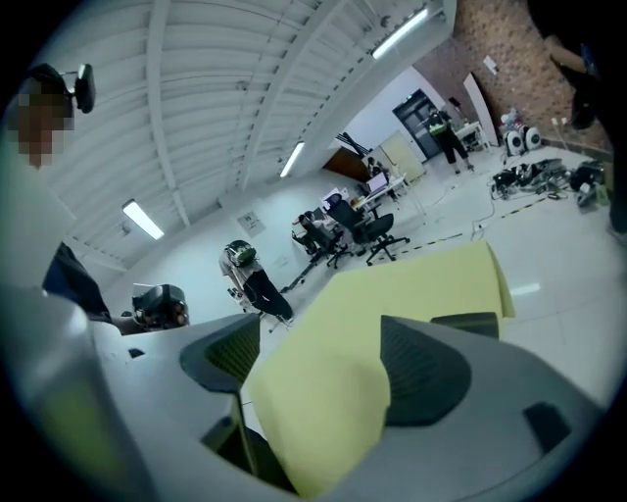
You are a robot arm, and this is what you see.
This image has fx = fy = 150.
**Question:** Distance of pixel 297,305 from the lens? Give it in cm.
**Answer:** 268.0

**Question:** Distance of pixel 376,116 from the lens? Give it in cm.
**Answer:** 556.7

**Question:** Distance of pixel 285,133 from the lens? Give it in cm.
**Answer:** 279.6

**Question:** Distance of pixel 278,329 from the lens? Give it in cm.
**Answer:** 228.8

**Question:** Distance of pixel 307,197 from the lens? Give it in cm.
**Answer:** 488.9

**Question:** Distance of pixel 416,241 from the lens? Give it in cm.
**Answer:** 174.8

